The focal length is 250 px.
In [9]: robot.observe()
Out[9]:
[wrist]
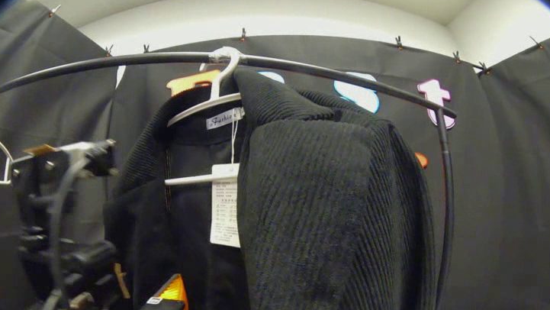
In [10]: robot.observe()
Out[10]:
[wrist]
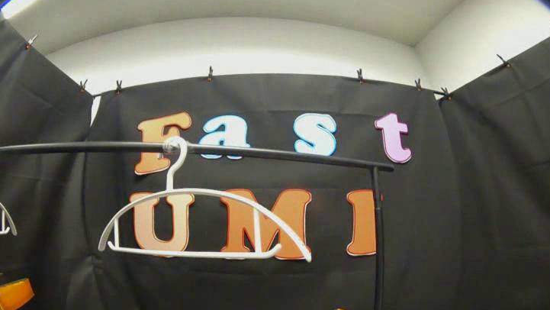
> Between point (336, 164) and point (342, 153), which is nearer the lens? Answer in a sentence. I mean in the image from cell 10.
From the camera's viewpoint, the closer of point (342, 153) and point (336, 164) is point (336, 164).
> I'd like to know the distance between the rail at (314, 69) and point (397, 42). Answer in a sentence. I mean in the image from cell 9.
distance from the rail at (314, 69) to point (397, 42) is roughly 43.8 inches
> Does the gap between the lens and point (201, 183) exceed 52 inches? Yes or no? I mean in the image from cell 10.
No
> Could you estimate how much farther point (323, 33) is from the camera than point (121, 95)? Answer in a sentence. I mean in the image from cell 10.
The depth offset of point (323, 33) relative to point (121, 95) is 32.6 inches.
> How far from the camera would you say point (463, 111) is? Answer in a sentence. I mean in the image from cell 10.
The photo places point (463, 111) at a depth of 41.2 inches.
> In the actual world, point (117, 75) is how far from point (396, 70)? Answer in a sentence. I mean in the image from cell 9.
Point (117, 75) and point (396, 70) are 55.7 inches apart.
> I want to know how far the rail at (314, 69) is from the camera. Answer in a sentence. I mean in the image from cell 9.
The distance between the lens and the rail at (314, 69) is 13.2 inches.
